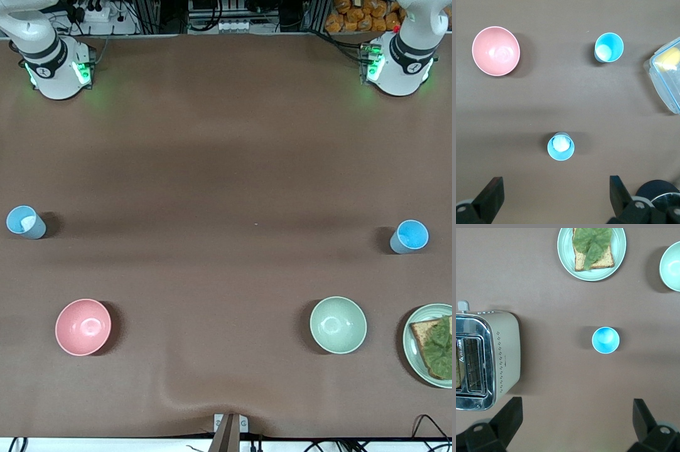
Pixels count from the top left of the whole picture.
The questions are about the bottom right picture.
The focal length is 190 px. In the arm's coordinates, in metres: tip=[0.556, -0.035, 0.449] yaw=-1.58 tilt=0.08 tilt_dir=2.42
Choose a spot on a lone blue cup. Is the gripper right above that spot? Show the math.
Lone blue cup: pixel (605, 340)
Going straight down, the gripper lands at: (592, 340)
Offset right in the picture ≈ 0.036 m
Offset up in the picture ≈ -0.012 m
Picture right, in the arm's axes = (cos(yaw), sin(yaw)) = (cos(-1.58), sin(-1.58)) = (-0.009, -1.000)
Picture up, in the arm's axes = (-sin(yaw), cos(yaw)) = (1.000, -0.009)
Move = offset right × picture right + offset up × picture up = 0.036 × (-0.009, -1.000) + (-0.012) × (1.000, -0.009) = (-0.012, -0.036) m
New position = tip + move = (0.556, -0.035) + (-0.012, -0.036) = (0.544, -0.071) m
Distance to move = √((-0.012)² + (-0.036)²) = 0.038 m
Lined up (within 0.02 m)? 0.038 ≥ 0.02, so no
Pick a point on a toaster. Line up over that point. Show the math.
Toaster: pixel (476, 360)
Going straight down, the gripper lands at: (592, 340)
Offset right in the picture ≈ -0.303 m
Offset up in the picture ≈ -0.040 m
Picture right, in the arm's axes = (cos(yaw), sin(yaw)) = (cos(-1.58), sin(-1.58)) = (-0.009, -1.000)
Picture up, in the arm's axes = (-sin(yaw), cos(yaw)) = (1.000, -0.009)
Move = offset right × picture right + offset up × picture up = -0.303 × (-0.009, -1.000) + (-0.040) × (1.000, -0.009) = (-0.037, 0.303) m
New position = tip + move = (0.556, -0.035) + (-0.037, 0.303) = (0.519, 0.268) m
Distance to move = √((-0.037)² + 0.303²) = 0.305 m
Lined up to begin with (within 0.02 m)? 0.305 ≥ 0.02, so no
